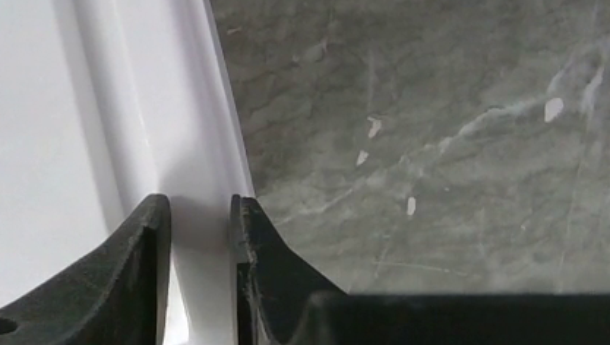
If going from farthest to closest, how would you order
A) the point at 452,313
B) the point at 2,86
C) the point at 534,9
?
the point at 534,9 > the point at 2,86 > the point at 452,313

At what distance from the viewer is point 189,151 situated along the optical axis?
0.482 feet

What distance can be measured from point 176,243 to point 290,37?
0.167m

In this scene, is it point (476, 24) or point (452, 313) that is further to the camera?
point (476, 24)

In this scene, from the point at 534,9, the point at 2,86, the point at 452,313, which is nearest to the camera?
the point at 452,313

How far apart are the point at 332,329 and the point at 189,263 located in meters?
0.119

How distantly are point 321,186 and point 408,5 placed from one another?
0.092 meters

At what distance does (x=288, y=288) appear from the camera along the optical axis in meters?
0.090

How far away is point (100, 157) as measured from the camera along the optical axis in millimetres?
151

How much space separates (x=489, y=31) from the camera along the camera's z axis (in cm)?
29.1

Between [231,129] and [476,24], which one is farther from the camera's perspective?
[476,24]

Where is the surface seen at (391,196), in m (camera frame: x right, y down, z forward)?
(0.039, 0.011, 0.303)

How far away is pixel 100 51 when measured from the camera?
0.145 metres

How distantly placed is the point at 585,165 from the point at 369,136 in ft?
0.312

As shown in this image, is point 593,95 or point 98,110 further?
point 593,95

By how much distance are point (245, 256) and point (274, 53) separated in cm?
20.4

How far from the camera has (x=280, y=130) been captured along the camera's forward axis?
300mm

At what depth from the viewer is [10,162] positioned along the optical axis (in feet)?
0.496

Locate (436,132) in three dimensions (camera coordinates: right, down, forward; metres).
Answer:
(0.059, -0.019, 0.298)

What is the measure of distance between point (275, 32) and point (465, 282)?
0.145 metres

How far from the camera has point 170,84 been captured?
0.145m

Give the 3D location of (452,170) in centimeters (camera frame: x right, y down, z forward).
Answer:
(6.6, -0.2, 30.0)

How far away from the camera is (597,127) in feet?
0.967
